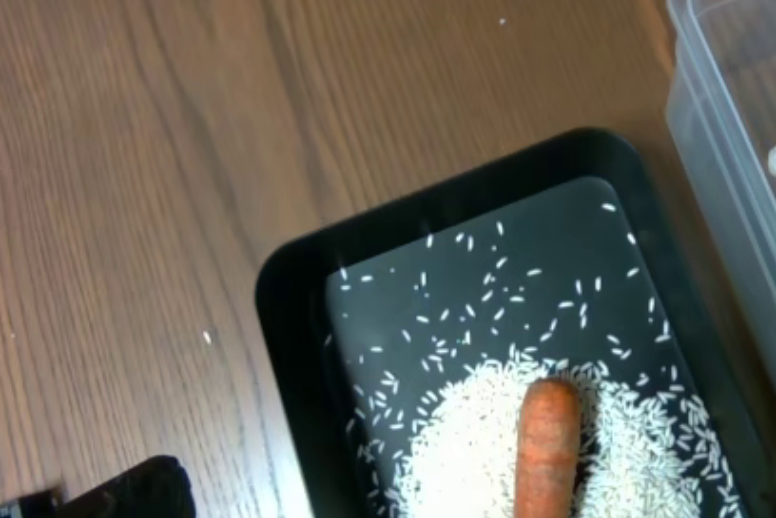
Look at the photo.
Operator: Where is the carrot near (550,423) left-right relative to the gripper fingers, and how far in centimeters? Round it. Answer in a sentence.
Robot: It's 3cm to the right.
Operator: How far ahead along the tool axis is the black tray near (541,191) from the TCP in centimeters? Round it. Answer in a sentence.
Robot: That'd be 23cm.
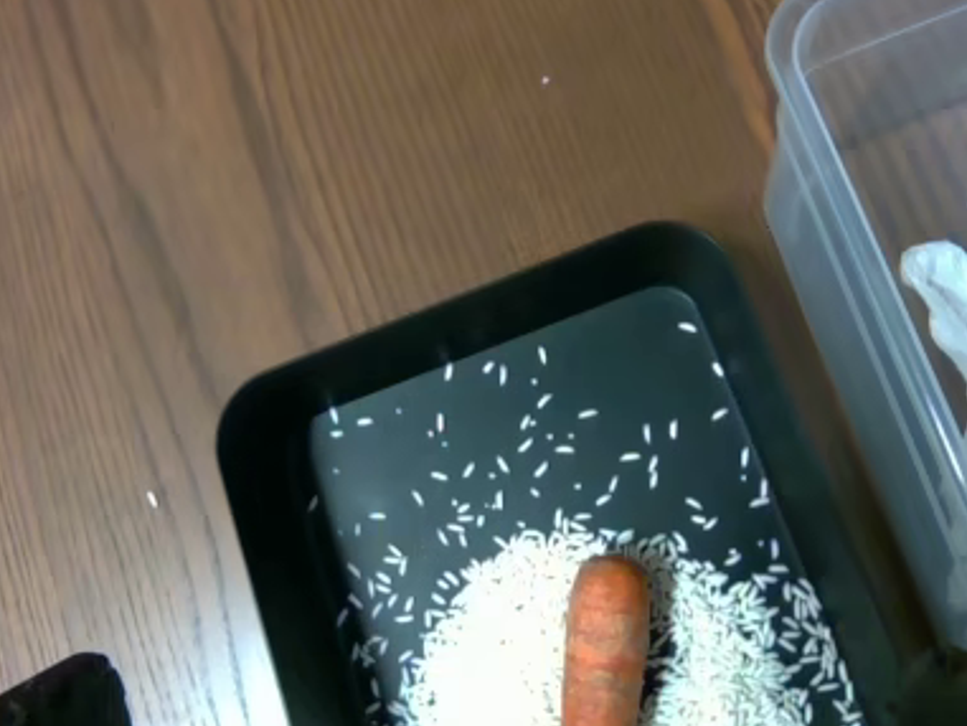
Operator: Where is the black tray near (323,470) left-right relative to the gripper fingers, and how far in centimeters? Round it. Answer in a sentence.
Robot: It's 7cm to the left.
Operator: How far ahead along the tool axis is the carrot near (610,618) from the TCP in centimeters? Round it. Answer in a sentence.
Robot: That'd be 14cm.
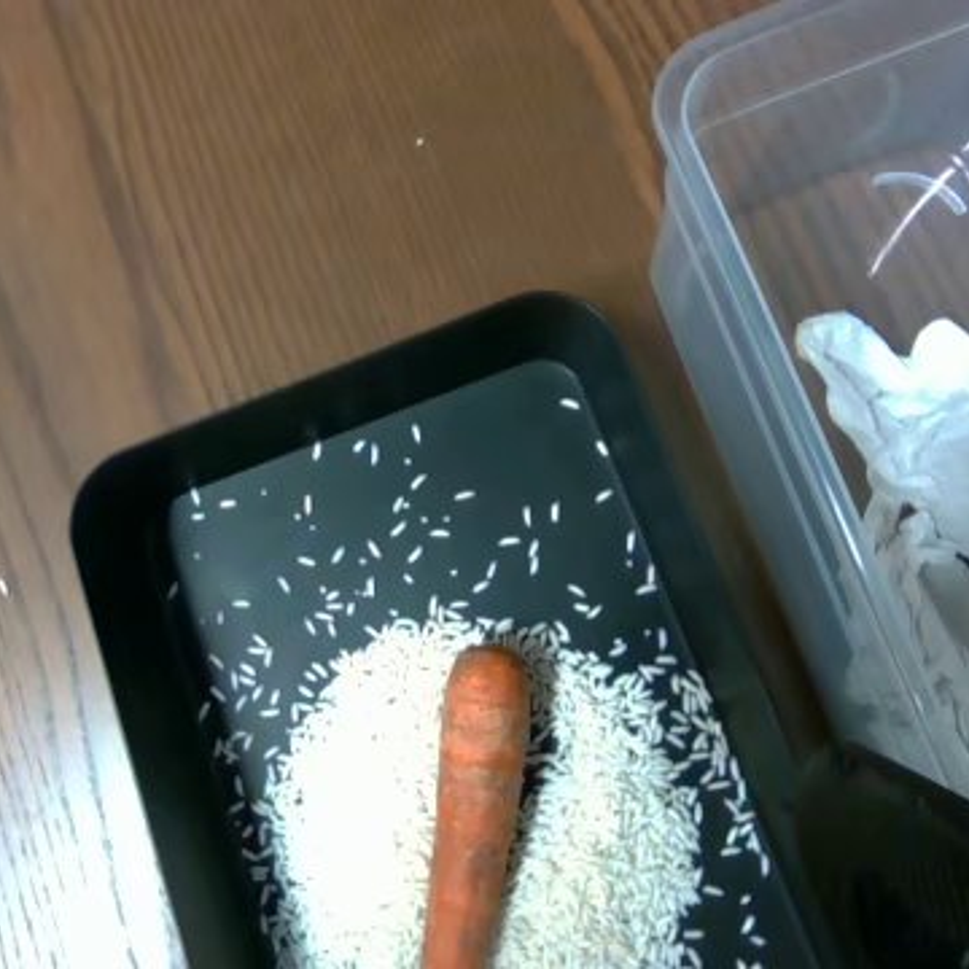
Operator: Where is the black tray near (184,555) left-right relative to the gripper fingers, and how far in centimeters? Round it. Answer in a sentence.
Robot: It's 7cm to the left.
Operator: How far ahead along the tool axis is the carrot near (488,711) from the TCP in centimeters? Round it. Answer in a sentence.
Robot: That'd be 14cm.
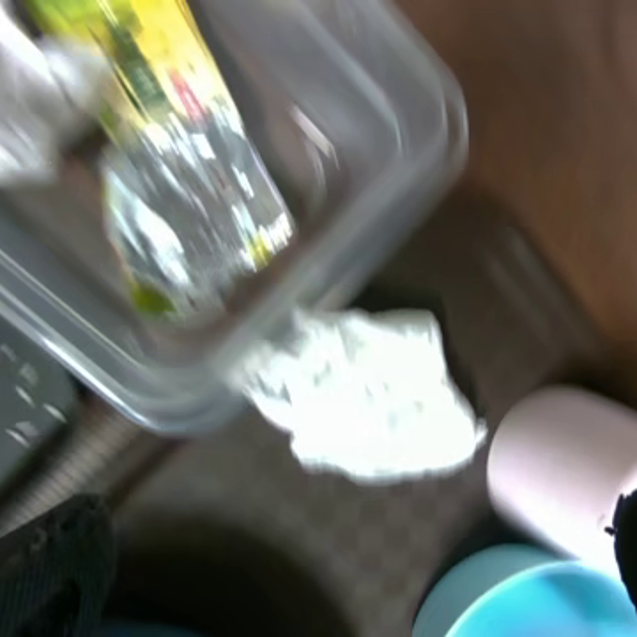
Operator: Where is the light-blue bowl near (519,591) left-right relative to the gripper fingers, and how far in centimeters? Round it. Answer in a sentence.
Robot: It's 7cm to the right.
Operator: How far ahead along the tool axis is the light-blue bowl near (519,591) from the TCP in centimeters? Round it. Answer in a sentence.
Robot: That'd be 11cm.
